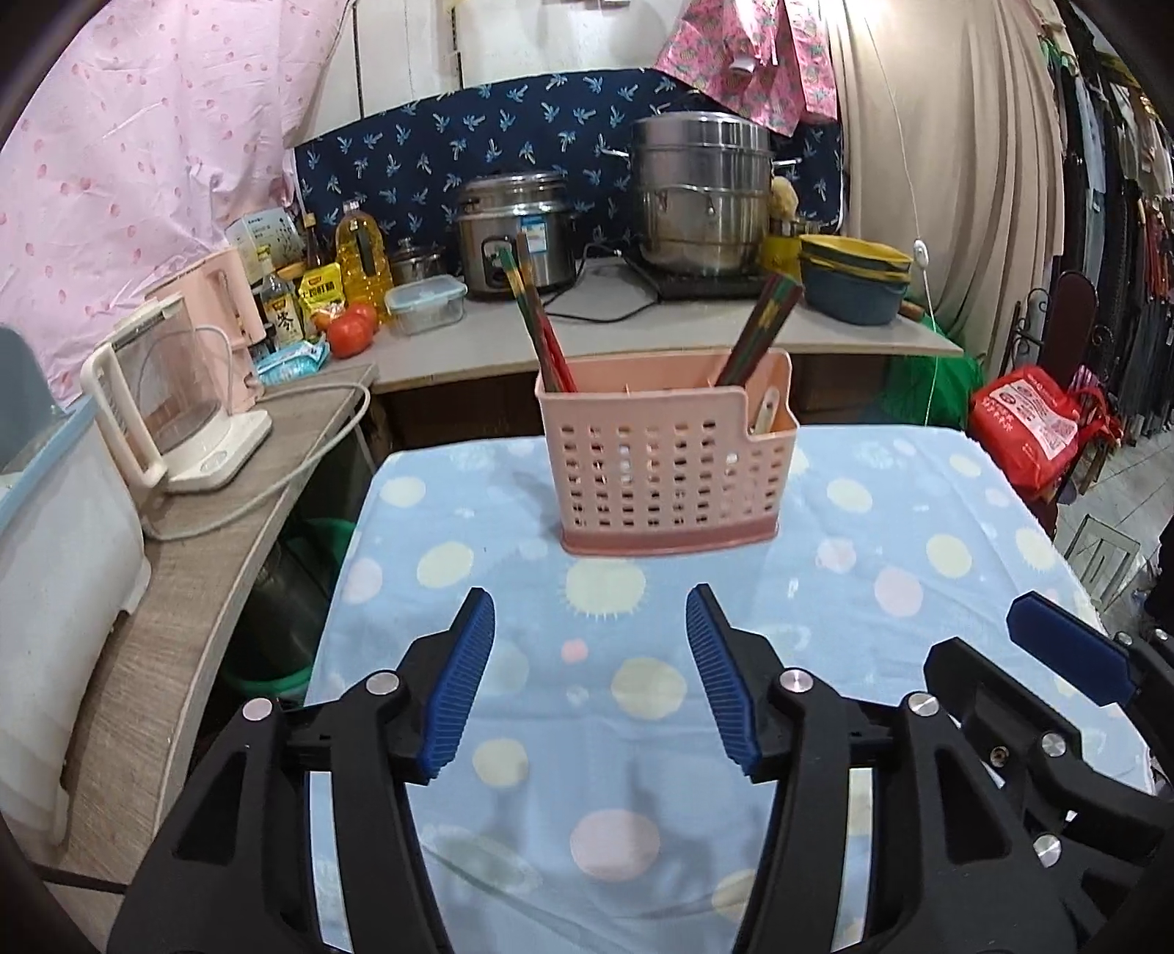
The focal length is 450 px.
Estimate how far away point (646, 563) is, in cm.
35.9
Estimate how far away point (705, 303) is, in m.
0.795
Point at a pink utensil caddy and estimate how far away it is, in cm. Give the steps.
Location: (665, 470)
Opposite edges: (550, 461), (796, 442)
Span in pixels = √((796 − 550)² + (461 − 442)²) = 247 px
Actual span ≈ 18.4 cm
Depth = focal length × actual span ÷ span in pixels = 450 × 18.4 ÷ 247 = 33.5 cm
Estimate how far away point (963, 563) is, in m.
0.303
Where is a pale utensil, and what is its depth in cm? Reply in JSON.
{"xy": [767, 408], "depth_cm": 34.9}
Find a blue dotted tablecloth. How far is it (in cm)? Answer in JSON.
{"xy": [844, 514], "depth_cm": 37.6}
